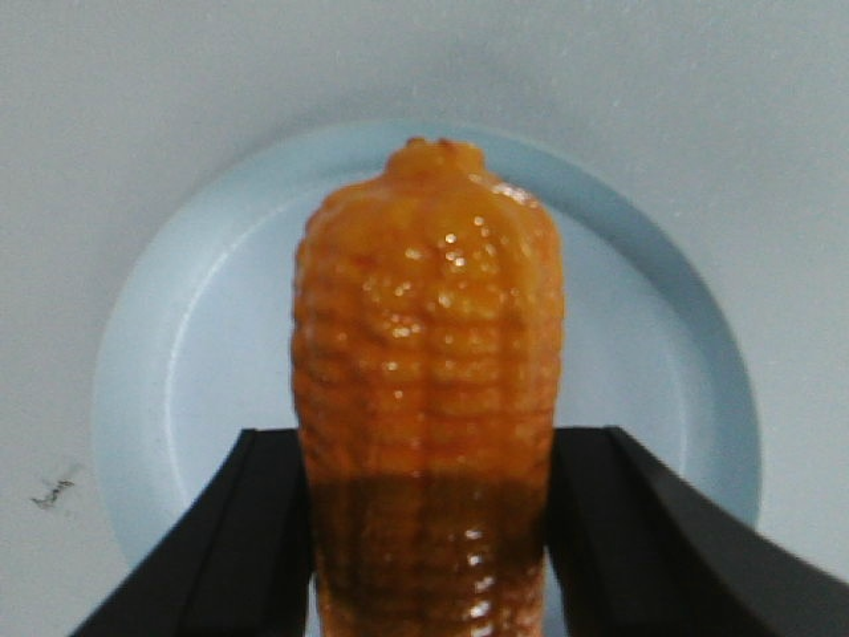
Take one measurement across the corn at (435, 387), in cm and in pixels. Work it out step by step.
Physical size ≈ 3.9 cm
Opposite edges: (293, 387), (556, 387)
Size in the image = 556 − 293 = 263 px
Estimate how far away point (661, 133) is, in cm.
17.6
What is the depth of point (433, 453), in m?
0.090
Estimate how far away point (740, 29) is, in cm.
17.1
